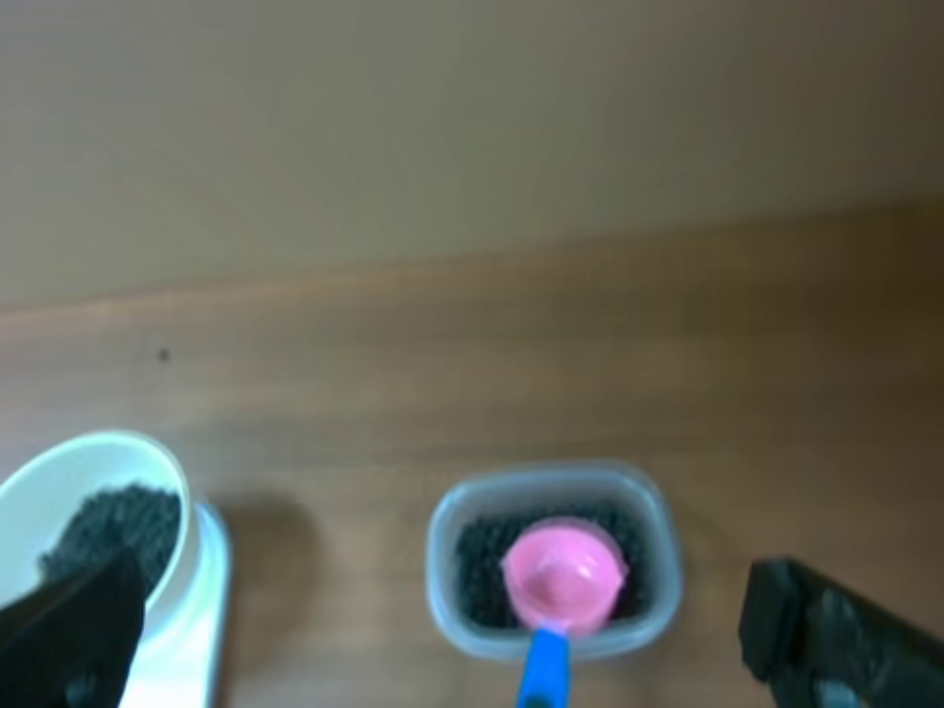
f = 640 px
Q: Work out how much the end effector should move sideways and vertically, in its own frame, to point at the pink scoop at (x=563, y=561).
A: 7.5 cm to the right, 24.6 cm down
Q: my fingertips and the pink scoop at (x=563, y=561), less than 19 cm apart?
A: No
